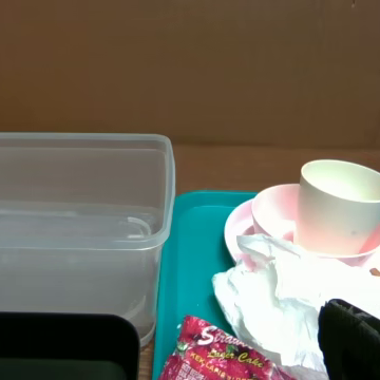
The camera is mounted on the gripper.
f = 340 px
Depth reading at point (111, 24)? 52.6 centimeters
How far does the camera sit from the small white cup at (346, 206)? 29.1 centimeters
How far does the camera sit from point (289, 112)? 59.8 centimeters
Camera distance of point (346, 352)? 8.7 centimeters
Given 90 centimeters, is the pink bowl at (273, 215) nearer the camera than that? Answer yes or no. yes
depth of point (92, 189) 39.3 centimeters
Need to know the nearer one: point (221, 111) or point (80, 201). point (80, 201)
